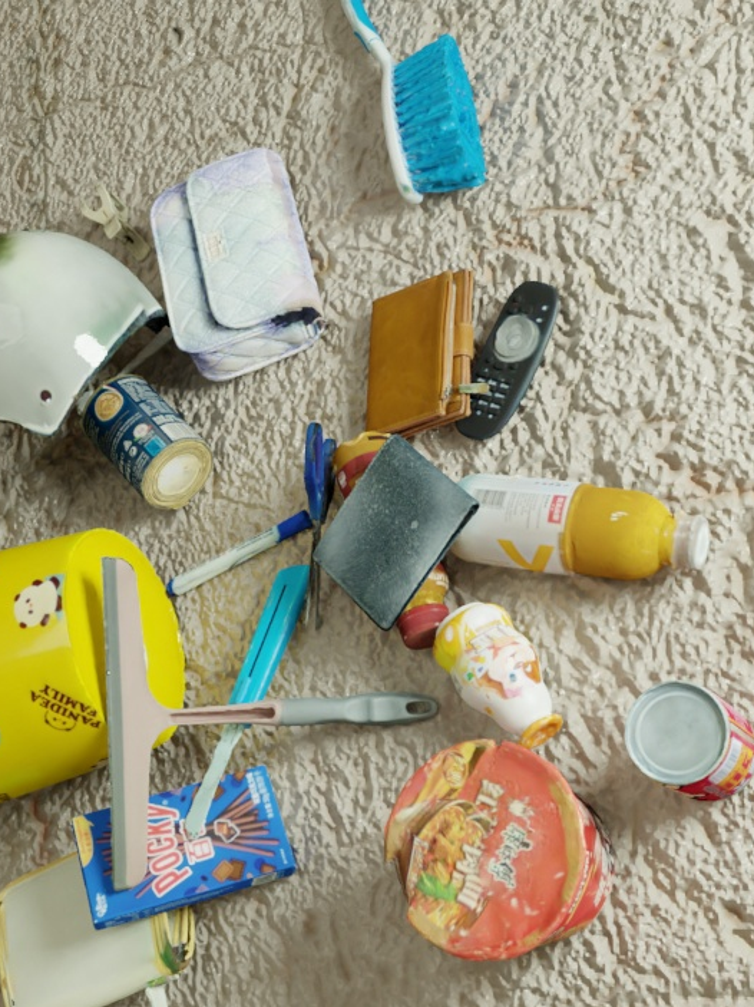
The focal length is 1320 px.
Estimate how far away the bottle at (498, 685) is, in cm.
94.4
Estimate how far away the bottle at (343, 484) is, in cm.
102.5
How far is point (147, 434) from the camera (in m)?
1.14
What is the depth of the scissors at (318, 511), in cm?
105.1
